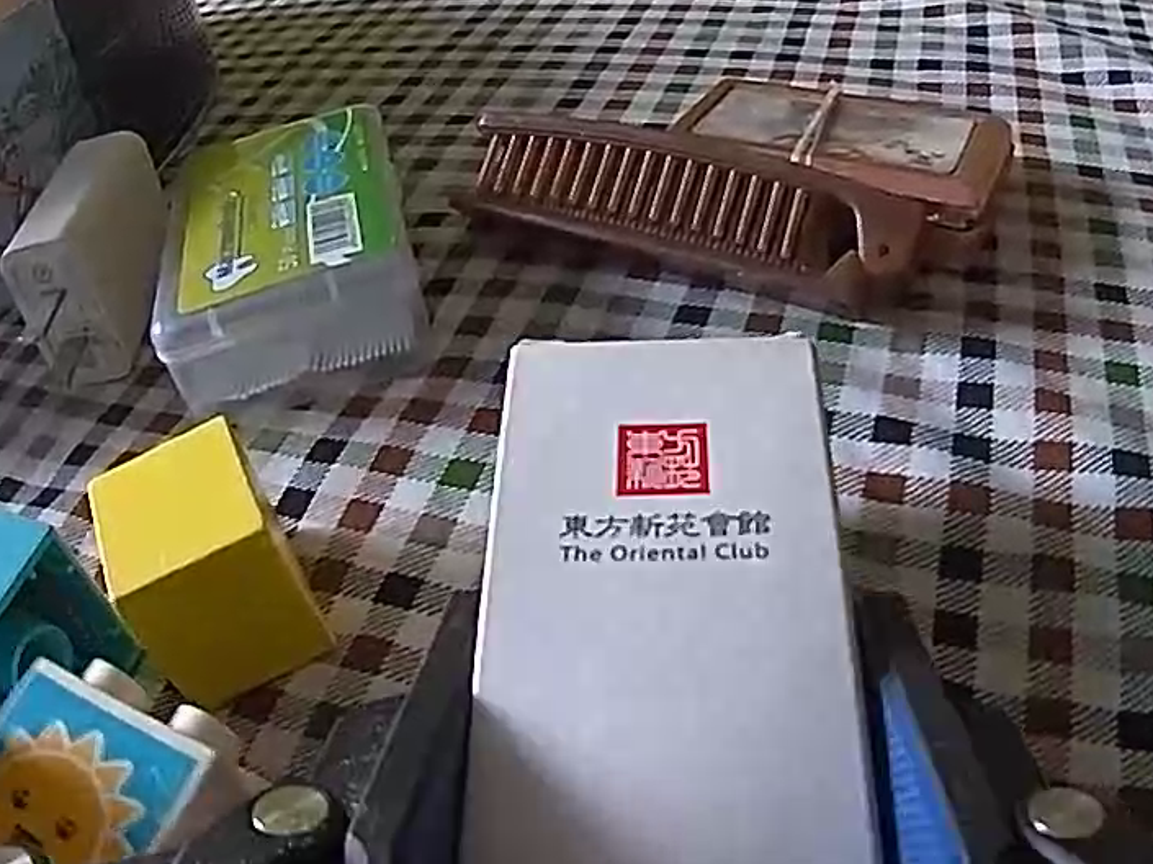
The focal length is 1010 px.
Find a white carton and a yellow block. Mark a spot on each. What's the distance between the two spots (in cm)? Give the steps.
White carton: at (671, 802), depth ≈ 9.0 cm
Yellow block: at (208, 588), depth ≈ 12.2 cm
Gap across the image ≈ 6.3 cm
Depth gap = 12.2 - 9.0 = 3.2 cm
Distance = √(gap across the image² + depth gap²) = √(6.3² + 3.2²) = 7.1 cm
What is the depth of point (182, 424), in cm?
18.1
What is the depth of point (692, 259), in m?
0.195
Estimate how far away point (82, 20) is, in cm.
22.1
